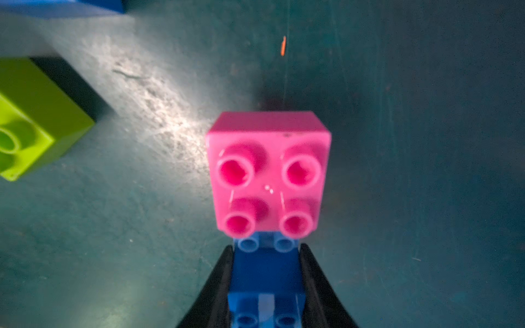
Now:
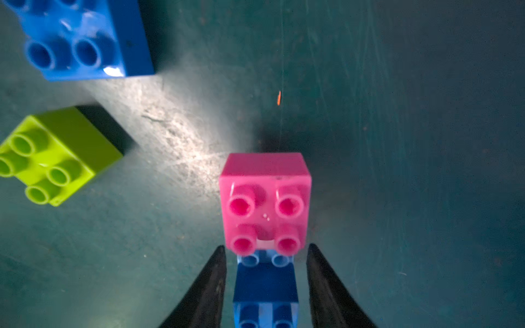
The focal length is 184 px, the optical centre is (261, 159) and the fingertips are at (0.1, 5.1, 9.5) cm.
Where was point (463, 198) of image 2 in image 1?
[495, 172]
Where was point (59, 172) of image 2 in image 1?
[5, 136]
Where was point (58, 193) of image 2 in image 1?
[12, 164]
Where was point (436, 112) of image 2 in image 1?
[478, 65]
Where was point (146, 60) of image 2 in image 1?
out of view
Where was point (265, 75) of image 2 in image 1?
[266, 14]
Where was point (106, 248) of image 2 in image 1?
[87, 232]
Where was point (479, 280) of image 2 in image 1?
[499, 266]
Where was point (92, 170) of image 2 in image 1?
[52, 137]
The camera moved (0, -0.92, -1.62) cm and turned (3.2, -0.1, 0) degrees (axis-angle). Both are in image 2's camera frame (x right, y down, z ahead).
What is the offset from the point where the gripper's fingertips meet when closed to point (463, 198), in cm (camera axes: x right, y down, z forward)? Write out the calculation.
In image 1: (495, 172)
Lens distortion: small
Without the rotation = (495, 172) rotated by (-3.2, 0.1, 0) degrees = (497, 182)
Shift in x = 497 - 463 = 34 px
Pixels from centre = 497 - 261 = 236 px
Depth = (focal length * move right - pixels from centre * move ahead) / shift = (184 * 0 - 236 * (-1.62)) / 34 = (0 - (-382.32)) / 34 = 382.32 / 34 = 11.2 cm
Right of the camera: about 12.3 cm
Down from the camera: about 2.2 cm
Offset = (right, down, depth) - fingertips = (12.3, 2.2, 11.2) - (0.1, 5.1, 9.5) = (12.2, -2.9, 1.7) cm
Would the fingertips close on that exact spot? no
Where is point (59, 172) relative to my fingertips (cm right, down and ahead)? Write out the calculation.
In image 1: (5, 136)
Lens distortion: small
Without the rotation = (5, 136) rotated by (-3.2, 0.1, 0) degrees = (7, 146)
Shift in x = 7 - 59 = -52 px
Pixels from centre = 7 - 261 = -254 px
Depth = (focal length * move right - pixels from centre * move ahead) / shift = (184 * 0 - (-254) * (-1.62)) / (-52) = (0 - 411.48) / (-52) = -411.48 / (-52) = 7.9 cm
Right of the camera = (x - centre x) * depth / focal length = (59 - 261) * 7.9 / 184 = -8.7 cm
Down from the camera = (y - centre y) * depth / focal length = (172 - 159) * 7.9 / 184 = 0.6 cm
Offset = (right, down, depth) - fingertips = (-8.7, 0.6, 7.9) - (0.1, 5.1, 9.5) = (-8.8, -4.5, -1.6) cm
Would the fingertips close on that exact spot? no
